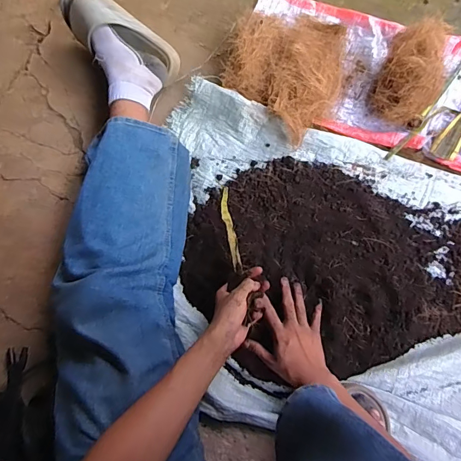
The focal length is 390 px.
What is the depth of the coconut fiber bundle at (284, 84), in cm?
76.4
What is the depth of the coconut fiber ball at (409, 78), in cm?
75.1
